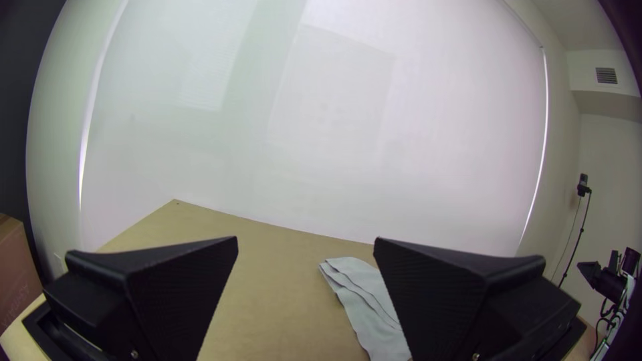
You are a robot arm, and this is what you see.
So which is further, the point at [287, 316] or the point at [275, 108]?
point at [275, 108]
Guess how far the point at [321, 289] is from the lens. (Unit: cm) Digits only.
34.3
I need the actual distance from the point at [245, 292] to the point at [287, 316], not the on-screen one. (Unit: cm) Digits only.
6.9
